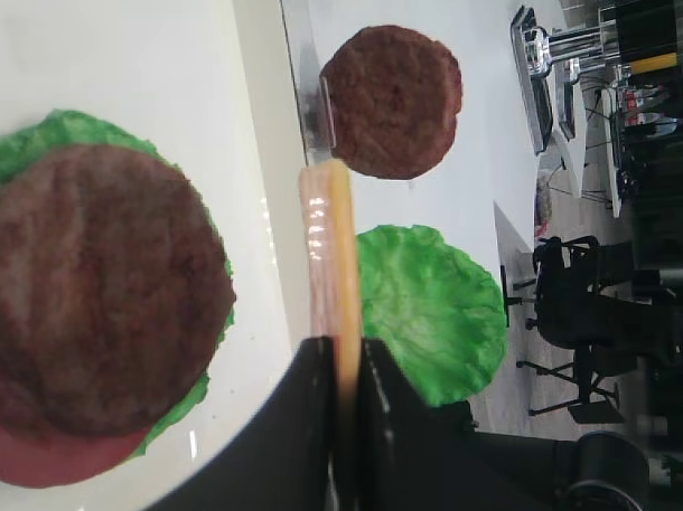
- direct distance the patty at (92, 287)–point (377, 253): 20.2 cm
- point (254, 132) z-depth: 28.8 cm
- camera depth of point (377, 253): 33.7 cm
